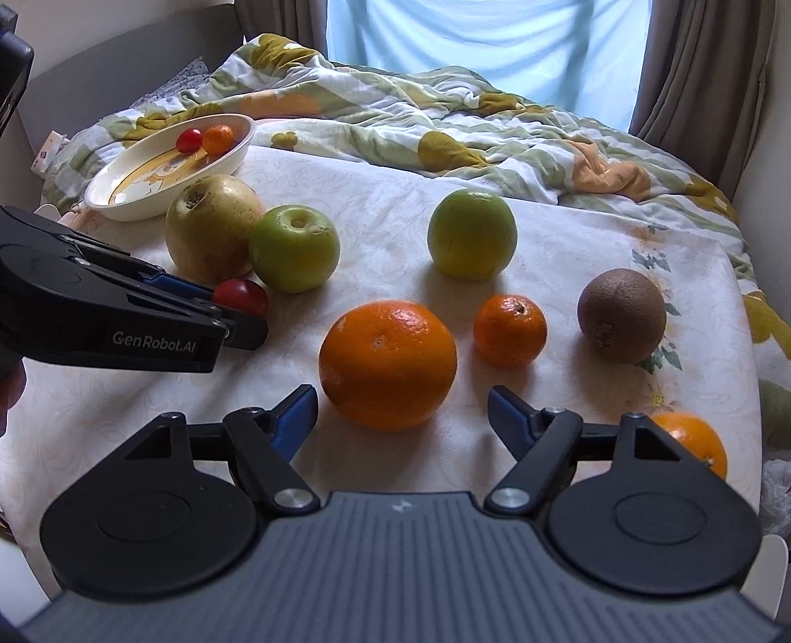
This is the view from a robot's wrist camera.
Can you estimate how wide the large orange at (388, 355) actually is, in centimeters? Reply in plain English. The width of the large orange at (388, 355) is 5.2 cm.
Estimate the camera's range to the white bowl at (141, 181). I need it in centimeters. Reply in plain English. The white bowl at (141, 181) sits 30.9 cm from the camera.
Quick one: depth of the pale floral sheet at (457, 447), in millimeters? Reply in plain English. Relative to the camera, the pale floral sheet at (457, 447) sits at a depth of 149 mm.
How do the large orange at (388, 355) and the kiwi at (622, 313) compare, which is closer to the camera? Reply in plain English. Of the large orange at (388, 355) and the kiwi at (622, 313), the shallower in depth is the large orange.
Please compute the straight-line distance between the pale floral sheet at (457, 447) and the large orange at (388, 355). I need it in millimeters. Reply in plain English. Measured point to point, the pale floral sheet at (457, 447) and the large orange at (388, 355) are 54 mm apart.
